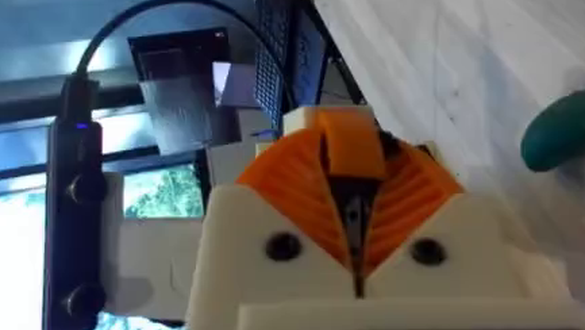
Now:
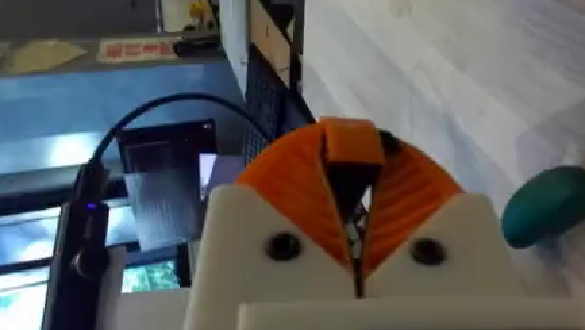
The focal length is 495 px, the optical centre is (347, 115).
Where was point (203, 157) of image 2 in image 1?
[217, 65]
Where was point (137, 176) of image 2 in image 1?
[151, 83]
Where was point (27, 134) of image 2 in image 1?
[40, 40]
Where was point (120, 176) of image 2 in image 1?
[136, 83]
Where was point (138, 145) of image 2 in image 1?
[151, 52]
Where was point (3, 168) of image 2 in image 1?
[19, 73]
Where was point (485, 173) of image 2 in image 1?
[507, 91]
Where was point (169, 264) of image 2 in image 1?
[190, 166]
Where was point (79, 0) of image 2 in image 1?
out of view
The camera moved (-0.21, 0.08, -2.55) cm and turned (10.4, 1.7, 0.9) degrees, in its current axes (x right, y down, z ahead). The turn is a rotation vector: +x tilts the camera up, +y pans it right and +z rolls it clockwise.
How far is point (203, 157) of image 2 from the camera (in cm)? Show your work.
Match in image 1: (217, 65)
Lens distortion: small
Corrected for the turn = (217, 65) rotated by (-10.4, -1.7, -0.9) degrees = (201, 157)
Shift in x = 201 − 203 = -2 px, too small to triangulate
Estimated depth ≈ 185.9 cm
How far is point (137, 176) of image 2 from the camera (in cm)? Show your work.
Match in image 1: (151, 83)
Lens distortion: small
Corrected for the turn = (151, 83) rotated by (-10.4, -1.7, -0.9) degrees = (133, 177)
Shift in x = 133 − 137 = -4 px, too small to triangulate
Estimated depth ≈ 191.8 cm
